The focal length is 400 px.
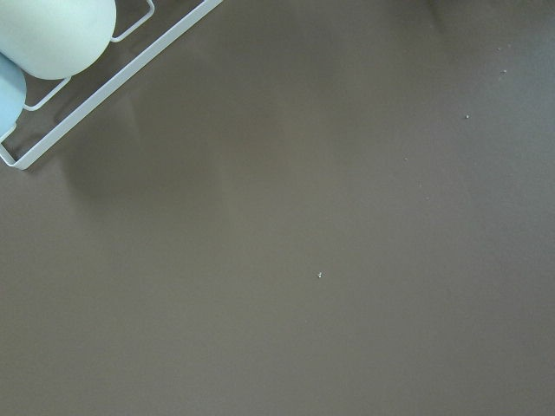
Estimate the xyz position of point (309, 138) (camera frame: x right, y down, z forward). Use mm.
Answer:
(25, -58, 324)

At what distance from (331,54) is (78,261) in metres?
0.265

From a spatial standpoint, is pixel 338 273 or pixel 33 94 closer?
pixel 338 273

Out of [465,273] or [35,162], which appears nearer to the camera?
[465,273]

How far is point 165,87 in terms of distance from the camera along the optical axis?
33.3 cm

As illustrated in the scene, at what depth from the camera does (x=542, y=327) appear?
30.4 cm

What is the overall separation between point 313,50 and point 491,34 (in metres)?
0.144

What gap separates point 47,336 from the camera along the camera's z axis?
1.047 ft

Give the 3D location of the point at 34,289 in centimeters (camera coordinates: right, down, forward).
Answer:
(-19.6, 6.3, 32.3)

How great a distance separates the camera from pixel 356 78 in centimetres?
32.7

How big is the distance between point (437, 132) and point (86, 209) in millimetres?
289

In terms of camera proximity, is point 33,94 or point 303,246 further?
point 33,94

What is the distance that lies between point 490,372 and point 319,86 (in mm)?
257

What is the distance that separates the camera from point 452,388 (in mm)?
303

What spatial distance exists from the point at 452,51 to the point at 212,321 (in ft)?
0.948

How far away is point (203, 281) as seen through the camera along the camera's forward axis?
31.8 cm

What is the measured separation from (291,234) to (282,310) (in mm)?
60

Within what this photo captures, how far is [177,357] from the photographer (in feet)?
1.028

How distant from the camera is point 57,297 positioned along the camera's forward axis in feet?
1.055

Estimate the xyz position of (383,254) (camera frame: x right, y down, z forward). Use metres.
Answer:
(0.082, 0.034, 0.314)

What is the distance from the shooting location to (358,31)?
0.331 meters
